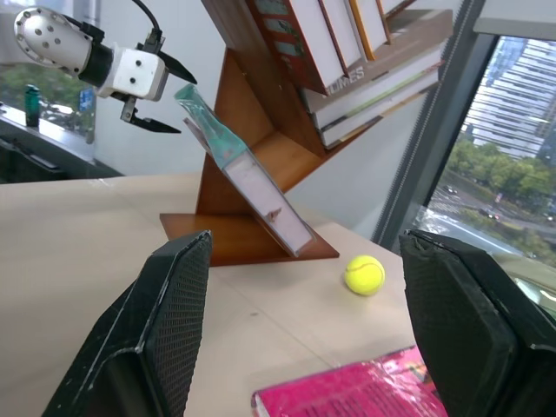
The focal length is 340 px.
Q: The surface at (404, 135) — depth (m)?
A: ~0.794 m
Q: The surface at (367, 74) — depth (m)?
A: ~0.425 m
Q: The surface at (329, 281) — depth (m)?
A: ~0.538 m
